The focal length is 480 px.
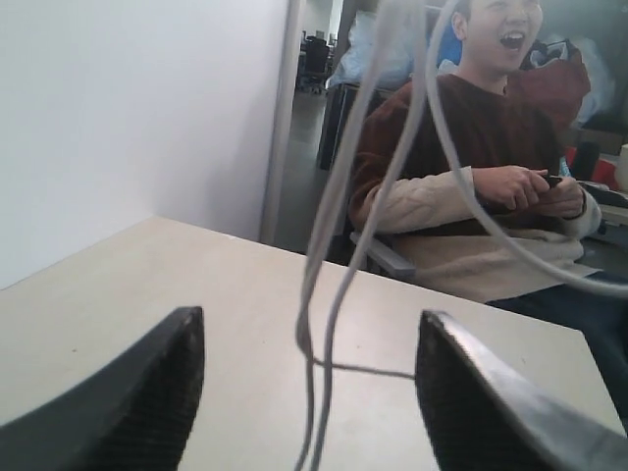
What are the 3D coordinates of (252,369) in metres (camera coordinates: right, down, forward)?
(-0.061, 0.160, 0.497)

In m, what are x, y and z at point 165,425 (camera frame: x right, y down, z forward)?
(-0.028, 0.040, 0.091)

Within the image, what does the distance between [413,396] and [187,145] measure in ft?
1.984

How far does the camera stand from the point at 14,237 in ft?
1.846

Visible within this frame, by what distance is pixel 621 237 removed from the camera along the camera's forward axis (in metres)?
1.365

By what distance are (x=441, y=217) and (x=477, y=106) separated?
26.8 centimetres

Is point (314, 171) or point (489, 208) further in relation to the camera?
point (314, 171)

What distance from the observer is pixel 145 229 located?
0.777 m

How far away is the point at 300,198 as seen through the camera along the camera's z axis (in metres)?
2.723

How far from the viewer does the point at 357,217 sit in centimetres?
108.3

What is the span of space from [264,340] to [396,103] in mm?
656

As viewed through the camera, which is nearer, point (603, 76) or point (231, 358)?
point (231, 358)

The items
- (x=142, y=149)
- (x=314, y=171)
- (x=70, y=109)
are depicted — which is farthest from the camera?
(x=314, y=171)

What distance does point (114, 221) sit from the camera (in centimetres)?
73.8

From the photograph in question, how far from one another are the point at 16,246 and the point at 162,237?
8.52 inches

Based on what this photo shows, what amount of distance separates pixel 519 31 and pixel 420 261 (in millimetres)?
497

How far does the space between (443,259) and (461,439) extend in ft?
2.934

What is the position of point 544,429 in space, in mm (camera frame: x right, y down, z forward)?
(33, 31, 70)

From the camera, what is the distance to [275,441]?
41.6 centimetres

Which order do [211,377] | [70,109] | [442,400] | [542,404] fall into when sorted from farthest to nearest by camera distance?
1. [70,109]
2. [211,377]
3. [442,400]
4. [542,404]

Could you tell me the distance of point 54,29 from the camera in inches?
21.21

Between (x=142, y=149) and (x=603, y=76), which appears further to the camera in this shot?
(x=603, y=76)

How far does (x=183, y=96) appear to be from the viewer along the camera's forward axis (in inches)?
32.86
